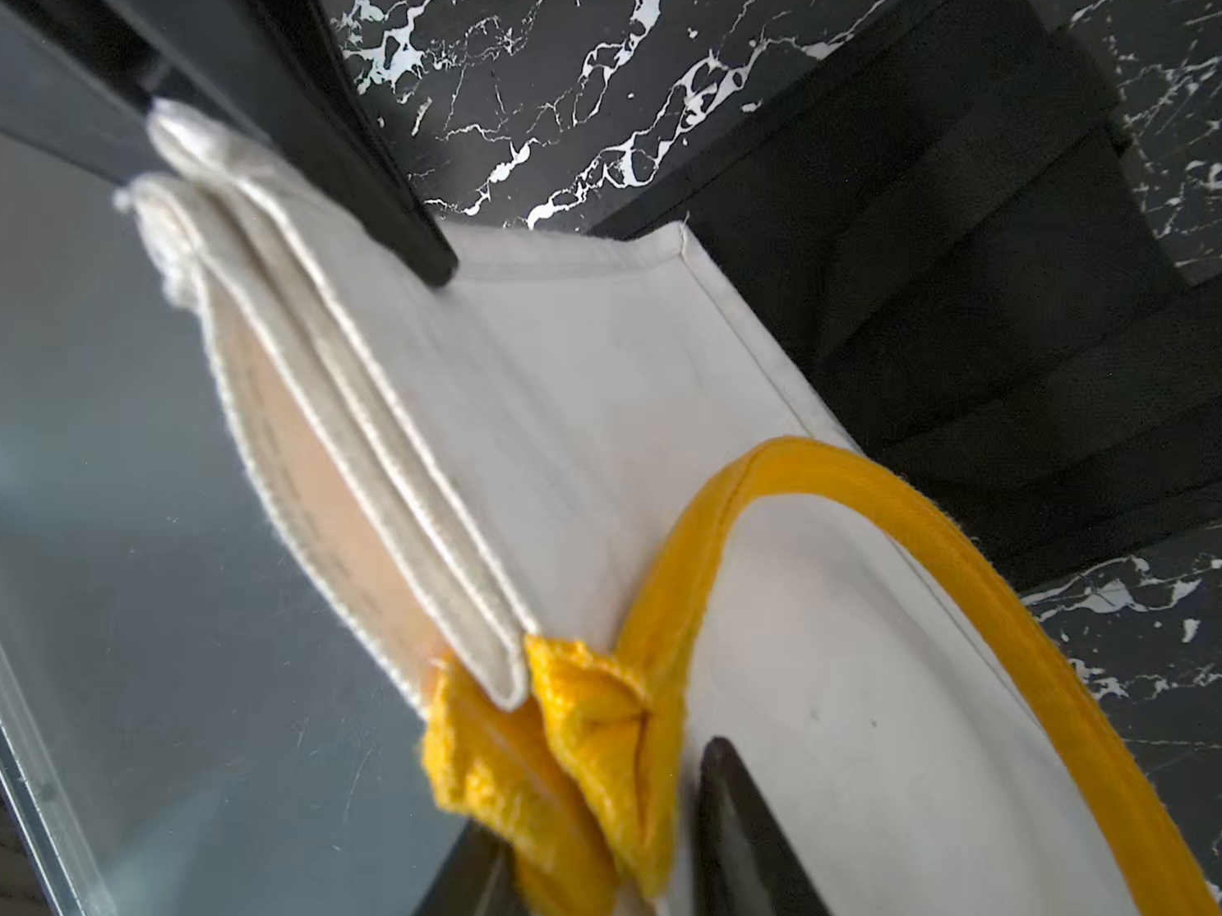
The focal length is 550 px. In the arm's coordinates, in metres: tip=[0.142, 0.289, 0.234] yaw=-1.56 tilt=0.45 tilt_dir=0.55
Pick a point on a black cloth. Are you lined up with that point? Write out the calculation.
Black cloth: pixel (917, 216)
Going straight down, the gripper lands at: (721, 514)
Gap right in the image ≈ 0.090 m
Gap up in the image ≈ 0.141 m
Image right, in the arm's axes = (cos(yaw), sin(yaw)) = (cos(-1.56), sin(-1.56)) = (0.011, -1.000)
Image up, in the arm's axes = (-sin(yaw), cos(yaw)) = (1.000, 0.011)
Move = gap right * image right + gap up * image up = 0.090 * (0.011, -1.000) + 0.141 * (1.000, 0.011) = (0.142, -0.088) m
New position = tip + move = (0.142, 0.289) + (0.142, -0.088) = (0.284, 0.201) m
Length of the move = sqrt(0.142^2 + (-0.088)^2) = 0.167 m
Lined up (within 0.02 m)? 0.167 >= 0.02, so no
